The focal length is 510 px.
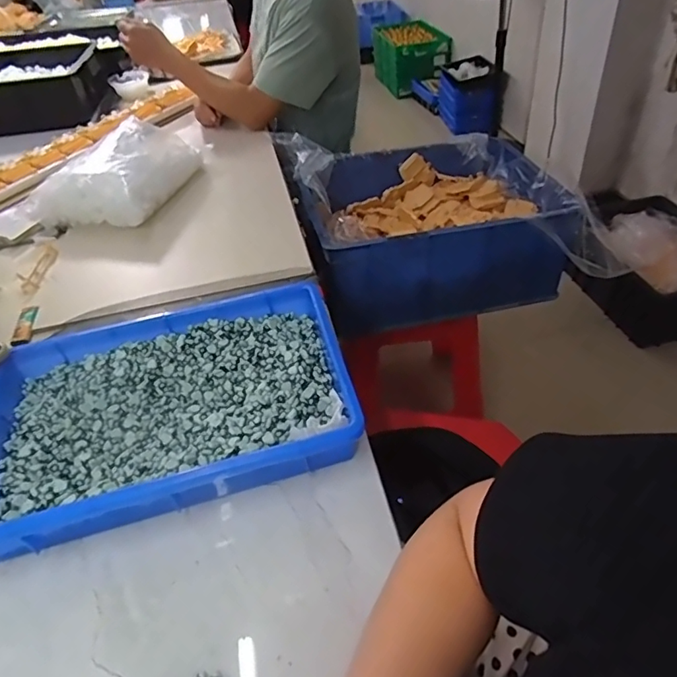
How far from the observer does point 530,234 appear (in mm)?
980

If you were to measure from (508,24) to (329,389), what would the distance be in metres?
2.549

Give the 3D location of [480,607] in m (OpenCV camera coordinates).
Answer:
(0.094, 0.176, 0.335)

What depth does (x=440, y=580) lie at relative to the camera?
0.355 m

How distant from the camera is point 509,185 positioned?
117.0 cm

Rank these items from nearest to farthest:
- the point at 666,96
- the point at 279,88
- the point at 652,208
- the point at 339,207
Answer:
the point at 279,88, the point at 339,207, the point at 666,96, the point at 652,208

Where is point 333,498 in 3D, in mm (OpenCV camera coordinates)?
(-4, 154, 503)

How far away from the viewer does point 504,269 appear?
1054mm

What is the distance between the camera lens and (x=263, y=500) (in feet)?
1.676

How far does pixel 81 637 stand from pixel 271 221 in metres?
0.601

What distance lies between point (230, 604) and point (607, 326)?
1.668 meters

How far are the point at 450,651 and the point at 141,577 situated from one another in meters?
0.288

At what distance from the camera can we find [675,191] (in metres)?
1.876

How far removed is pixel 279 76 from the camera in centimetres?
117.7

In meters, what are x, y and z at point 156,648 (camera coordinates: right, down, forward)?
(-0.145, 0.248, 0.433)

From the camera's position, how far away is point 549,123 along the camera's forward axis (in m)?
2.116

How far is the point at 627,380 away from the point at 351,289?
1.150 metres

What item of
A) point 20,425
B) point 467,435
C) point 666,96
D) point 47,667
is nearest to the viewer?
point 47,667

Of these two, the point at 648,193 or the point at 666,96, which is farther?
the point at 648,193

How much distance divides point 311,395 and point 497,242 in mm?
612

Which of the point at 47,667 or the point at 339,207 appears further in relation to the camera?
the point at 339,207

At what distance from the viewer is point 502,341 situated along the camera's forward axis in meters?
1.736

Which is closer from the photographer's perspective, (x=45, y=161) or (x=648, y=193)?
(x=45, y=161)
